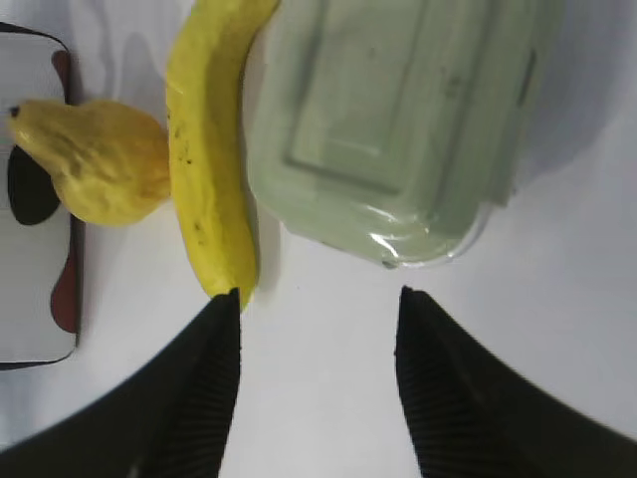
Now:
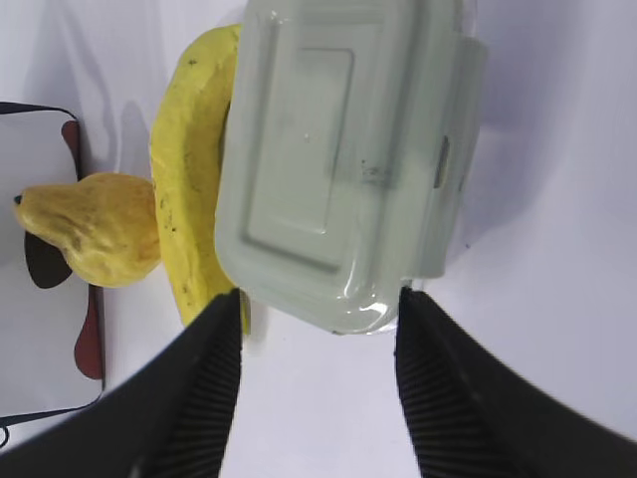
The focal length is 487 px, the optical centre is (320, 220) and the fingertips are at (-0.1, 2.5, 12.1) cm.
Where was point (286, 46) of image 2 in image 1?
out of view
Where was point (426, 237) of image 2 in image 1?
[502, 159]
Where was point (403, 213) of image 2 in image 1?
[482, 130]
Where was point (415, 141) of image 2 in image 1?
[503, 52]
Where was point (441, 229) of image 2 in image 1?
[514, 154]
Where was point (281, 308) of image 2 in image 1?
[315, 237]
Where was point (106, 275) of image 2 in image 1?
[104, 209]
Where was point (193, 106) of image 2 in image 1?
[221, 30]
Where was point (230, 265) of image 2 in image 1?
[264, 190]
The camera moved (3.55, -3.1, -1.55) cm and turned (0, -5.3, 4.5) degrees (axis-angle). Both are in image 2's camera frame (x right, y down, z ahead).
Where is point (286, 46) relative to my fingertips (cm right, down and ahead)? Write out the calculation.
Match in image 1: out of view, so can't triangulate
Depth by eye ~ 19.5 cm
Right of the camera = (x - centre x) * depth / focal length = (286 - 320) * 19.5 / 487 = -1.4 cm
Down from the camera = (y - centre y) * depth / focal length = (46 - 220) * 19.5 / 487 = -7.0 cm
Offset = (right, down, depth) - fingertips = (-1.4, -7.0, 19.5) - (-0.1, 2.5, 12.1) = (-1.3, -9.5, 7.4) cm
Between the fingers? no
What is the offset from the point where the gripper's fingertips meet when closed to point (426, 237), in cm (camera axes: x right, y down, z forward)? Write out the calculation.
Match in image 1: (502, 159)
Lens distortion: small
Corrected for the turn = (502, 159) rotated by (0, 5.3, -4.5) degrees = (550, 140)
Shift in x = 550 - 426 = 124 px
Pixels from centre = 550 - 320 = 230 px
Depth = (focal length * move right - pixels from centre * move ahead) / shift = (487 * 3.55 - 230 * (-1.55)) / 124 = (1728.85 - (-356.5)) / 124 = 2085.35 / 124 = 16.8 cm
Right of the camera = (x - centre x) * depth / focal length = (426 - 320) * 16.8 / 487 = 3.7 cm
Down from the camera = (y - centre y) * depth / focal length = (237 - 220) * 16.8 / 487 = 0.6 cm
Offset = (right, down, depth) - fingertips = (3.7, 0.6, 16.8) - (-0.1, 2.5, 12.1) = (3.8, -1.9, 4.7) cm
Between the fingers? no
